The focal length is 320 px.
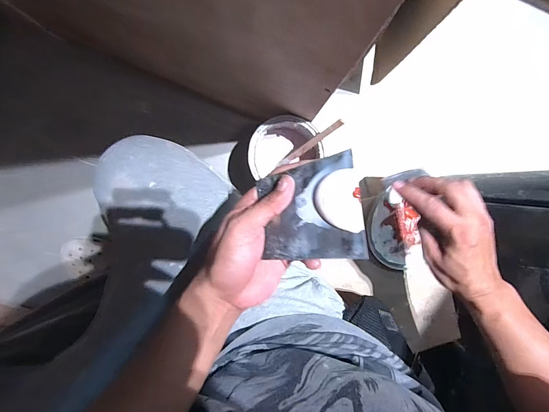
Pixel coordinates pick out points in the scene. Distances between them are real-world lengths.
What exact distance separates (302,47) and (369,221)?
29.6 cm

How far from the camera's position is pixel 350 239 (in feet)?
0.87

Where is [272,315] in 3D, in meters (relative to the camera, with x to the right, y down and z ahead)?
(-0.001, 0.130, 0.377)

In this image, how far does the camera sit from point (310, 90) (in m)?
0.49

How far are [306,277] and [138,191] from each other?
9.04 inches

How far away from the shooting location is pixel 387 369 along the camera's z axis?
0.35 metres

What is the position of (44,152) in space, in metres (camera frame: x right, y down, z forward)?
(-0.634, -0.149, 0.959)

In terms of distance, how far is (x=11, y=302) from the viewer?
835 mm

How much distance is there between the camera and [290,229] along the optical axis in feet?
0.96

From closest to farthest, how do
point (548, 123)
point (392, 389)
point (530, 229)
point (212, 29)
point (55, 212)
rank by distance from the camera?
point (392, 389)
point (212, 29)
point (530, 229)
point (55, 212)
point (548, 123)

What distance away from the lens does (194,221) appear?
1.265 feet

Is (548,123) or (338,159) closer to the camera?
(338,159)

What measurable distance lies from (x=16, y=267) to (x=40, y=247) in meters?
0.07

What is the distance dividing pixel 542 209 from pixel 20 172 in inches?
43.56

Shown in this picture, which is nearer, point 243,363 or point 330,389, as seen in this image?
point 330,389

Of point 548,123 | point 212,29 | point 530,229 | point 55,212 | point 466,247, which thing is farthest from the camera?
point 548,123

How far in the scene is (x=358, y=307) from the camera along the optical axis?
438 millimetres

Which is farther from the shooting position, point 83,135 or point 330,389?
point 83,135

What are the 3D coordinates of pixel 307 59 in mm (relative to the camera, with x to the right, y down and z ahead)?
(43, -182, 390)

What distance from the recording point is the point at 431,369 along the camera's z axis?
627 millimetres

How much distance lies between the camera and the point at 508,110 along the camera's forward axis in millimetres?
1026

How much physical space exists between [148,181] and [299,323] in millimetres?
244

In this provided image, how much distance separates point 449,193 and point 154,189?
339 mm
